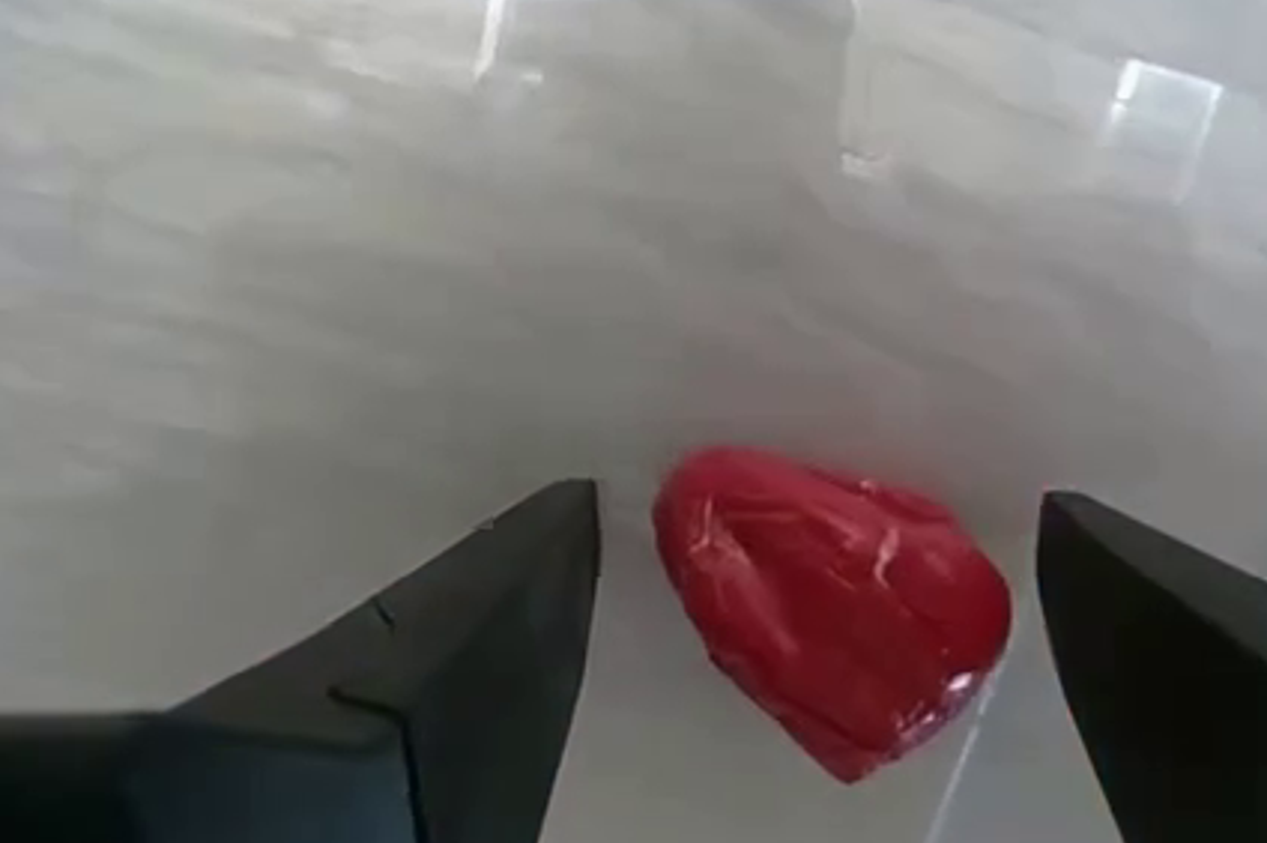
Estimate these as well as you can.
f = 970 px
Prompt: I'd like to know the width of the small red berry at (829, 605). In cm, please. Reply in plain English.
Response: The breadth of the small red berry at (829, 605) is about 3.7 cm.

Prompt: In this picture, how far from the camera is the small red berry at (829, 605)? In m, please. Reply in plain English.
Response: From the viewpoint of this photo, the small red berry at (829, 605) is 0.097 m away.

